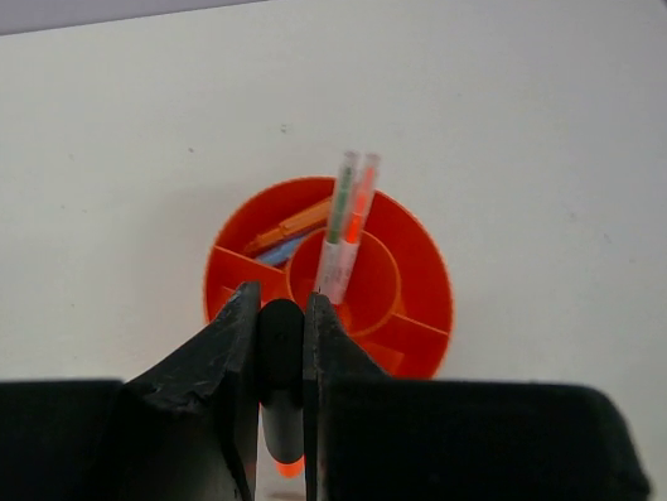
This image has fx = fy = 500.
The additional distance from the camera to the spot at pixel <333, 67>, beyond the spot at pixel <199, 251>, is 95 mm.
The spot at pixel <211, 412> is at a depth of 62 mm.
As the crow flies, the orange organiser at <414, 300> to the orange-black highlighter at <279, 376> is 223 mm.
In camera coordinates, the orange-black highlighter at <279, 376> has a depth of 112 mm.
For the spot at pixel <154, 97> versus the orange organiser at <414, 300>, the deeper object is the spot at pixel <154, 97>.
